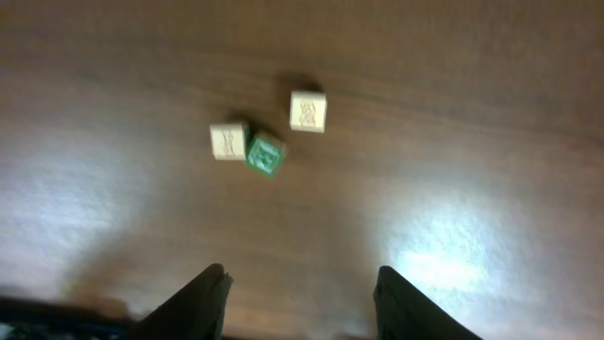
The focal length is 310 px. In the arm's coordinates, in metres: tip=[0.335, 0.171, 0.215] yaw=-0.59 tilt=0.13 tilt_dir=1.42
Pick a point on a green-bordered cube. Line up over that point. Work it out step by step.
Green-bordered cube: at (267, 149)
Where the gripper would land: (313, 135)
Gap right in the picture ≈ -0.042 m
Gap up in the picture ≈ -0.008 m
Picture right, in the arm's axes = (cos(yaw), sin(yaw)) = (cos(-0.59), sin(-0.59)) = (0.831, -0.556)
Picture up, in the arm's axes = (-sin(yaw), cos(yaw)) = (0.556, 0.831)
Move = gap right × picture right + gap up × picture up = -0.042 × (0.831, -0.556) + (-0.008) × (0.556, 0.831) = (-0.039, 0.017) m
New position = tip + move = (0.335, 0.171) + (-0.039, 0.017) = (0.296, 0.188) m
Length of the move = √((-0.039)² + 0.017²) = 0.043 m
Lined up to begin with (within 0.02 m)? 0.043 ≥ 0.02, so no
